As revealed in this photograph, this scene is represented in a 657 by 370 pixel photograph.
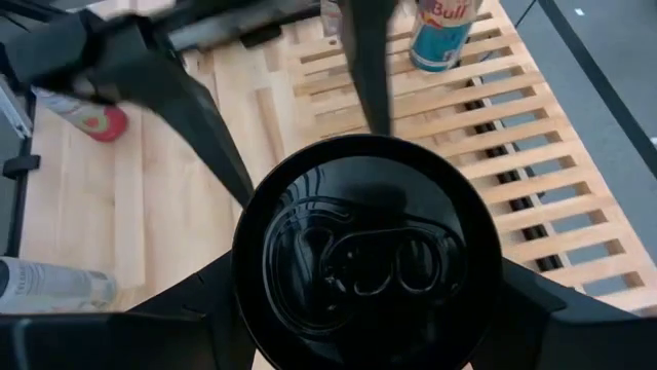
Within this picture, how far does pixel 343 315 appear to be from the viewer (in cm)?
6.7

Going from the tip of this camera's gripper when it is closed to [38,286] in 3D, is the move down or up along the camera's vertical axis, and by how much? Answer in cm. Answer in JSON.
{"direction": "down", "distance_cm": 8.7}

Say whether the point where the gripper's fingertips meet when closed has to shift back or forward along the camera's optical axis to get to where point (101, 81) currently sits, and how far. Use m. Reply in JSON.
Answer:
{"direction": "forward", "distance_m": 0.024}

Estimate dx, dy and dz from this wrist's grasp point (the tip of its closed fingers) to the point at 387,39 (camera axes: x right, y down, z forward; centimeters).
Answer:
(1.6, -8.3, 3.5)

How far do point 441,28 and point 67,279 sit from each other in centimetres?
49.2

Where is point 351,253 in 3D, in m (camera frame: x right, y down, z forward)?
(0.005, 0.014, 0.069)

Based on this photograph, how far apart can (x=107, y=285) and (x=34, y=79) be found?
1.376 feet

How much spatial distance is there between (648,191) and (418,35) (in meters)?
1.46

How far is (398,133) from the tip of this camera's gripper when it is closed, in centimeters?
24.2

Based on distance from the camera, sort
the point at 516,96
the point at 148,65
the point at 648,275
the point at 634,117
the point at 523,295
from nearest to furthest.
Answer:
the point at 523,295 → the point at 148,65 → the point at 648,275 → the point at 516,96 → the point at 634,117

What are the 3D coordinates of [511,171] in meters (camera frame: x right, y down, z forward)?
(0.178, -0.016, 0.317)

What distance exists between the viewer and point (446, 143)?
1.068 ft

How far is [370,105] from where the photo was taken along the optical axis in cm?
15.0

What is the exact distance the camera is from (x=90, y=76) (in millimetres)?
130

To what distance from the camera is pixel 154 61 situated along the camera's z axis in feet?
0.43

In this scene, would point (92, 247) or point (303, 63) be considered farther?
point (92, 247)

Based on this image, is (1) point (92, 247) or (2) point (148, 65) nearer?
(2) point (148, 65)

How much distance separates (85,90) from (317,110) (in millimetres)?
234

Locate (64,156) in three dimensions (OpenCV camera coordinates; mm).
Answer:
(-443, -52, 559)

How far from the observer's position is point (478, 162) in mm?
316

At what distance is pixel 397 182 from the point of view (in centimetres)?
7.4

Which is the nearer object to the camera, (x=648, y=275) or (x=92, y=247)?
(x=648, y=275)

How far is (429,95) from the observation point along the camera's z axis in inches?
13.62

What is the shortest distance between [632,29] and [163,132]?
204.0 centimetres

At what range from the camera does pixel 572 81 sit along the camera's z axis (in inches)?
56.95

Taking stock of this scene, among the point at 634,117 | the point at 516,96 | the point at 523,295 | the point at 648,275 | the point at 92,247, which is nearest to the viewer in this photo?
the point at 523,295

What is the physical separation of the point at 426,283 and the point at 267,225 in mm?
36
